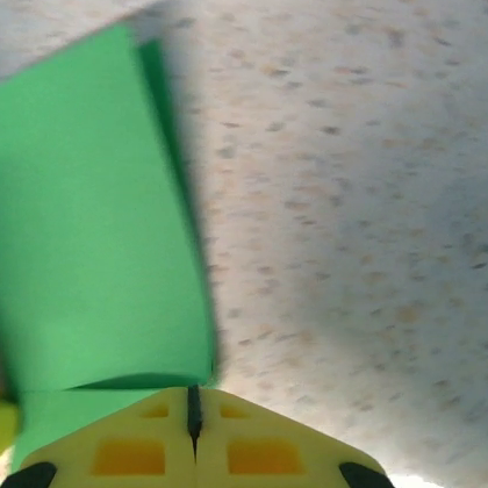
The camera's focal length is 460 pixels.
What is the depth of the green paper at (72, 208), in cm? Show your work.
Actual size ~ 10.1 cm
Opposite edges: (32, 67), (121, 377)
Size in the image = sqrt((121 - 32)**2 + (377 - 67)**2) = 323 px
Depth = focal length * actual size / size in the image = 460 * 10.1 / 323 = 14.4 cm
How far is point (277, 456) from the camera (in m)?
0.071
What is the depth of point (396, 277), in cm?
10.1
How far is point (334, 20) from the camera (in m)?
0.105
